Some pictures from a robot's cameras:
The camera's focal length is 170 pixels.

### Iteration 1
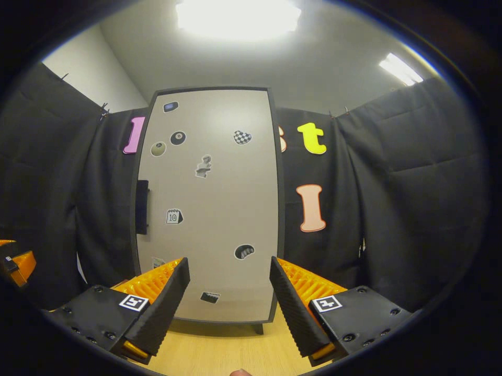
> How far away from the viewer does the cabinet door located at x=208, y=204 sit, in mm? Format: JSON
{"answer_mm": 369}
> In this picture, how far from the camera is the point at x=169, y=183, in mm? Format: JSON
{"answer_mm": 367}
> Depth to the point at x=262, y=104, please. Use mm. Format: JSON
{"answer_mm": 423}
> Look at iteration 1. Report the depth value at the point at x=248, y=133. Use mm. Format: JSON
{"answer_mm": 402}

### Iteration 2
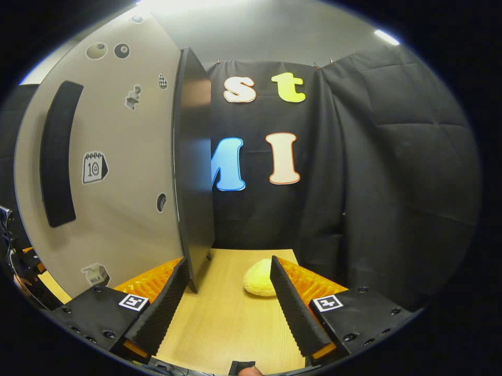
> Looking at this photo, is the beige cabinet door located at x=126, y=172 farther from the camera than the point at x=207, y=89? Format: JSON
{"answer": false}
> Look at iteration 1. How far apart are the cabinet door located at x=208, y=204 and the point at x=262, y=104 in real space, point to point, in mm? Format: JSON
{"answer_mm": 346}
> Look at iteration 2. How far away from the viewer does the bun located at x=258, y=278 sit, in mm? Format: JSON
{"answer_mm": 466}
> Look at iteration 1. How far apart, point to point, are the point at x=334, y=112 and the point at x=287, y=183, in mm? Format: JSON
{"answer_mm": 875}
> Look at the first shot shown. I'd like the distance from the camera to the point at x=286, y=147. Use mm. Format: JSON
{"answer_mm": 981}
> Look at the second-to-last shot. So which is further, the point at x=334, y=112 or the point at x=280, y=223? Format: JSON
{"answer": "point at x=334, y=112"}
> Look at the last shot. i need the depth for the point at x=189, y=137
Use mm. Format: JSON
{"answer_mm": 422}
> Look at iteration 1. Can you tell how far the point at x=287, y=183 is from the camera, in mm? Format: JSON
{"answer_mm": 942}
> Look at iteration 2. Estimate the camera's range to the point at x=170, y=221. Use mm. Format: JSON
{"answer_mm": 344}
